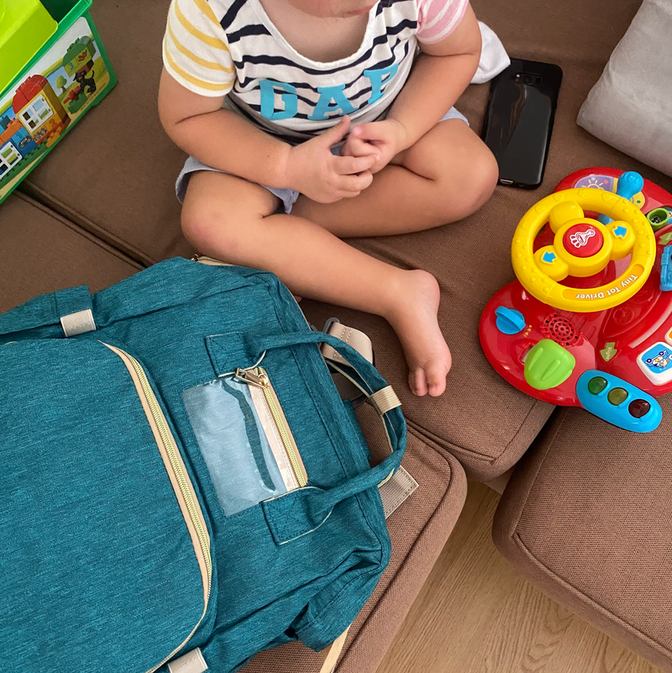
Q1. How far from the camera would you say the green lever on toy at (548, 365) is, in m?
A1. around 0.886 m

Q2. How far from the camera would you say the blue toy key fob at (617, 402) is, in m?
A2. around 0.877 m

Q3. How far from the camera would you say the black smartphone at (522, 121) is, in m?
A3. around 1.043 m

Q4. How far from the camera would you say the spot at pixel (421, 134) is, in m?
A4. around 0.988 m

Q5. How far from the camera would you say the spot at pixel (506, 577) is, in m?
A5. around 1.161 m

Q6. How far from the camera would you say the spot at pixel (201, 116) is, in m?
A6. around 0.948 m

